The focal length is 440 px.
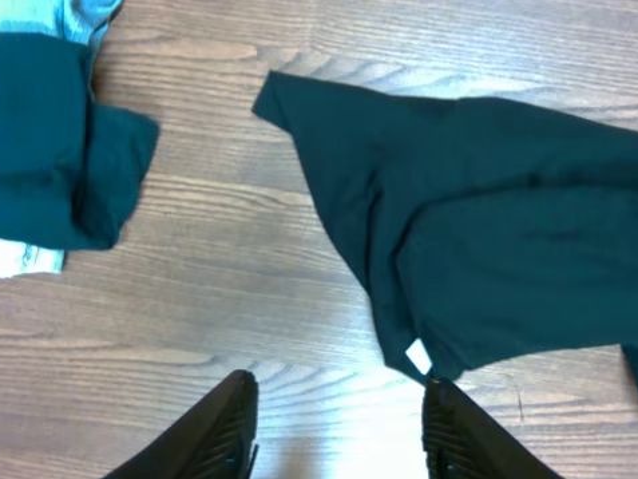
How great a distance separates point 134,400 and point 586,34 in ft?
1.759

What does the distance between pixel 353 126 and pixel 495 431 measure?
0.341 metres

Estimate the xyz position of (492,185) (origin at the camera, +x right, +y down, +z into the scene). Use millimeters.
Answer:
(152, -47, 371)

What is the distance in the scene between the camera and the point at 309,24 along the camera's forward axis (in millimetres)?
383

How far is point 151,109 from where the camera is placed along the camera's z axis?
1.302 feet

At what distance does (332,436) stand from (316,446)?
0.060 ft

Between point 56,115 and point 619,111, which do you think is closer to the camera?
point 56,115

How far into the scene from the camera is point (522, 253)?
14.51 inches

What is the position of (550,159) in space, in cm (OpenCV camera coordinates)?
(20.1, -6.9, 36.4)

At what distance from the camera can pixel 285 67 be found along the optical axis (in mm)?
387

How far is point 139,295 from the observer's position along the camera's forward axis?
0.414 metres

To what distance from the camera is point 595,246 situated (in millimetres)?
364

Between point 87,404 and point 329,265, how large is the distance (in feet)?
0.883

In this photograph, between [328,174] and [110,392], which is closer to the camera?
[328,174]

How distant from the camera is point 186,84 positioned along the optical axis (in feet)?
1.291

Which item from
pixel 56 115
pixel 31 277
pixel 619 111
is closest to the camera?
pixel 56 115

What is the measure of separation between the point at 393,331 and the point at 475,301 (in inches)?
3.07

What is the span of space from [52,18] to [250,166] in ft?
0.611

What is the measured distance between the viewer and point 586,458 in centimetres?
40.6

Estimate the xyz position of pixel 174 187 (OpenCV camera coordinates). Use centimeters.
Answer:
(-13.0, -4.7, 40.2)

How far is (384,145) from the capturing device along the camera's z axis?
1.249ft

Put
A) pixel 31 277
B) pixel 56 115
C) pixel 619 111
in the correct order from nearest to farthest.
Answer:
pixel 56 115 → pixel 619 111 → pixel 31 277

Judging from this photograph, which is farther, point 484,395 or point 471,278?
point 484,395
